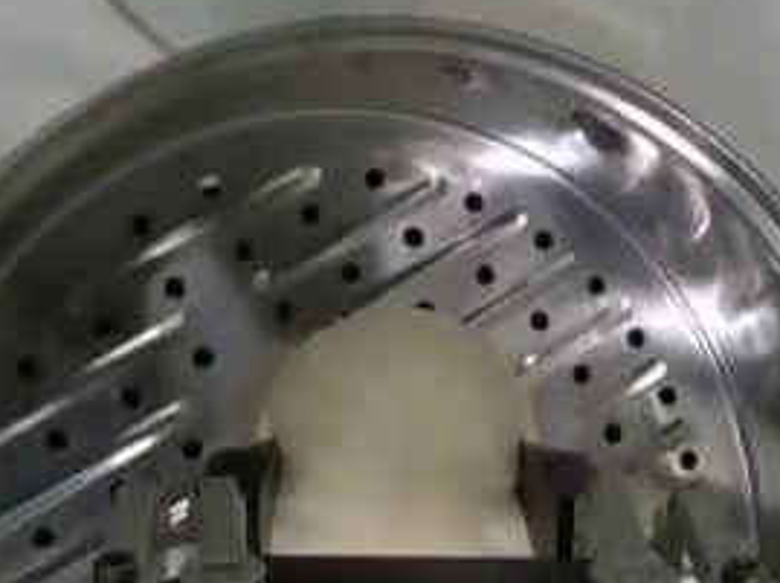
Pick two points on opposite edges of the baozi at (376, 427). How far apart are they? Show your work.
Actual span: about 6.5 cm
Opposite edges: (268, 427), (529, 427)
Span in the image = 529 - 268 = 261 px
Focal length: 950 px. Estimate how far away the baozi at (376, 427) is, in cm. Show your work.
Depth = focal length * actual span / span in the image = 950 * 6.5 / 261 = 23.7 cm
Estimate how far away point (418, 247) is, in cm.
30.9
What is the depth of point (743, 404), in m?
0.297
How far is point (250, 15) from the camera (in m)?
0.462
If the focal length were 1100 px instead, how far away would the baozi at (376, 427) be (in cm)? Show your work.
Depth = focal length * actual span / span in the image = 1100 * 6.5 / 261 = 27.4 cm
